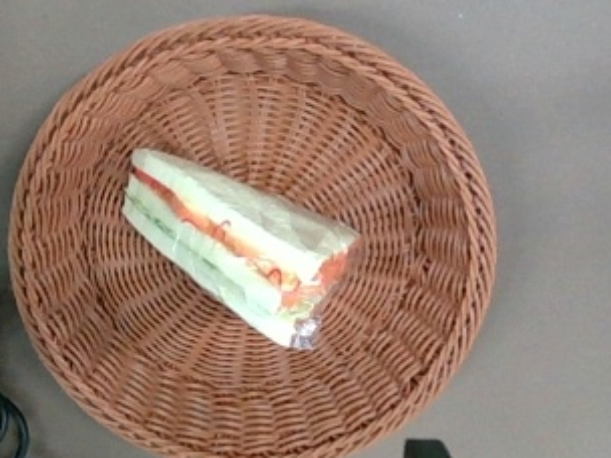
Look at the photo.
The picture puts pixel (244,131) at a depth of 483 millimetres.
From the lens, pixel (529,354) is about 565 millimetres away.
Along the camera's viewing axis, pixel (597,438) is 590 millimetres out.
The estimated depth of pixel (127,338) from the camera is 528 millimetres.
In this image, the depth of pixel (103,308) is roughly 520 millimetres.
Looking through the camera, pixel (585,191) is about 528 millimetres away.
